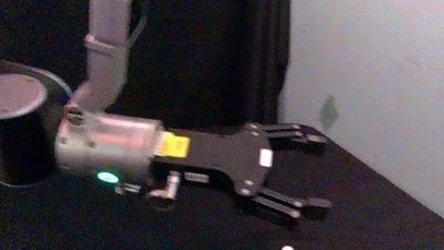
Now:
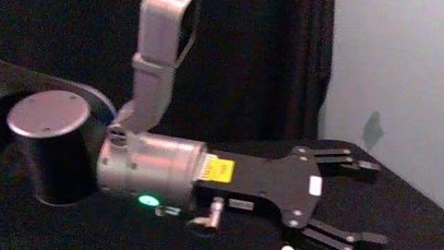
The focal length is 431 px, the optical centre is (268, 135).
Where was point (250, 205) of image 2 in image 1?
[205, 178]
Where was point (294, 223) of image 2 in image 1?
[245, 191]
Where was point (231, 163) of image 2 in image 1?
[187, 139]
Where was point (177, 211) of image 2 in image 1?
[136, 188]
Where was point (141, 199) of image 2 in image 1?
[100, 176]
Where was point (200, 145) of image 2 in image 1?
[156, 124]
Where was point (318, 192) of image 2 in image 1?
[268, 164]
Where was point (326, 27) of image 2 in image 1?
[283, 14]
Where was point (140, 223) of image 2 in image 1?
[101, 206]
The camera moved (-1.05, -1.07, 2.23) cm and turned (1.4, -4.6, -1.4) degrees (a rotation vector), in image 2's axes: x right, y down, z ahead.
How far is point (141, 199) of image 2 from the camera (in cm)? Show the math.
Match in image 1: (100, 176)
Lens distortion: small
With the camera's turn undone = (100, 176) rotated by (-1.4, 4.6, 1.4) degrees = (137, 182)
Disparity in y = 182 - 199 = -17 px
Pixels from centre = 182 - 135 = 47 px
Depth = (focal length * move down - pixels from centre * move ahead) / disparity = (431 * (-1.07) - 47 * 2.23) / (-17) = (-461.17 - 104.81) / (-17) = -565.98 / (-17) = 33.3 cm
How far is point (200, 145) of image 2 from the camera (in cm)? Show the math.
Match in image 1: (156, 124)
Lens distortion: small
With the camera's turn undone = (156, 124) rotated by (-1.4, 4.6, 1.4) degrees = (192, 132)
Disparity in y = 132 - 145 = -13 px
Pixels from centre = 132 - 135 = -3 px
Depth = (focal length * move down - pixels from centre * move ahead) / disparity = (431 * (-1.07) - (-3) * 2.23) / (-13) = (-461.17 - (-6.69)) / (-13) = -454.48 / (-13) = 35.0 cm
